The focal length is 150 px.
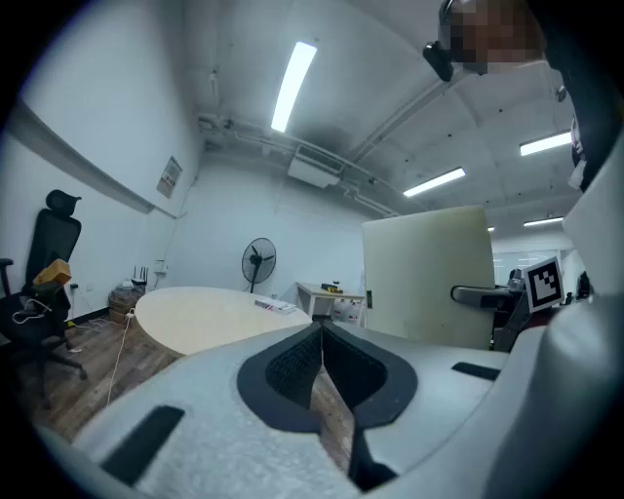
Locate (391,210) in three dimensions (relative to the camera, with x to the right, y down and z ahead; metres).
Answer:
(1.841, -0.960, 3.322)

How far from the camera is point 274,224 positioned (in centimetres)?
285.1

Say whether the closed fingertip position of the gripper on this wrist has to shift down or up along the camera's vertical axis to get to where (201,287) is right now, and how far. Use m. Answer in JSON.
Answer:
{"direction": "down", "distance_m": 0.255}

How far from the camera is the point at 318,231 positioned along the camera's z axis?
320.9cm

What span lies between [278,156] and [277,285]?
2.76 m

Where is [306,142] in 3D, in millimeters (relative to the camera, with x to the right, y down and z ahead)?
(-152, -1692, 2041)

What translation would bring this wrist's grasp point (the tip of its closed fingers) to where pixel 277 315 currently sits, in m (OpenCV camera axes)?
(-0.247, 0.356, 0.740)

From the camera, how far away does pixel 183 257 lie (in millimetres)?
2140

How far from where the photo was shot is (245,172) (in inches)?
104.99

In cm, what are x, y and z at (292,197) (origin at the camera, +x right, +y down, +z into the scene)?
(-49.6, -111.1, 303.3)

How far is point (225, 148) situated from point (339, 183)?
2.49 metres

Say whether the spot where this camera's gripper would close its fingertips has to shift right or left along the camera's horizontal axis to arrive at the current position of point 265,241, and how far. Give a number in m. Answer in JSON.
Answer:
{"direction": "left", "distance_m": 0.886}

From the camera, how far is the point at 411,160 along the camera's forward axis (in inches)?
99.00

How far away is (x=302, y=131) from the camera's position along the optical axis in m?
2.26

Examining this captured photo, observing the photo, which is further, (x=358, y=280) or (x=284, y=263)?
(x=358, y=280)

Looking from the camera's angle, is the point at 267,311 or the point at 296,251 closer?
the point at 267,311

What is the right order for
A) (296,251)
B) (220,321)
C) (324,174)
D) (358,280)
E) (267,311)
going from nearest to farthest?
(220,321), (267,311), (324,174), (296,251), (358,280)

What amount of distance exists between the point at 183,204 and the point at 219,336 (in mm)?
2977

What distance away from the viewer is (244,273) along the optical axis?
210.1 centimetres

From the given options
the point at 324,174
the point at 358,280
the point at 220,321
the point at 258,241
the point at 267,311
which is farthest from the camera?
the point at 358,280

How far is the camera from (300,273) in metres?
2.99

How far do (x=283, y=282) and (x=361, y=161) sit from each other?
10.184 ft

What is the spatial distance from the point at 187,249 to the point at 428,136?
4771 mm

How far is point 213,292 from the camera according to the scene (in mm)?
956

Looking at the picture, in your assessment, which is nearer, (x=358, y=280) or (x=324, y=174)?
(x=324, y=174)

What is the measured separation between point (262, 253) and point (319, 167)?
1891mm

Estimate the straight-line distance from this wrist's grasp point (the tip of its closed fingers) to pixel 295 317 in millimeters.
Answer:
875
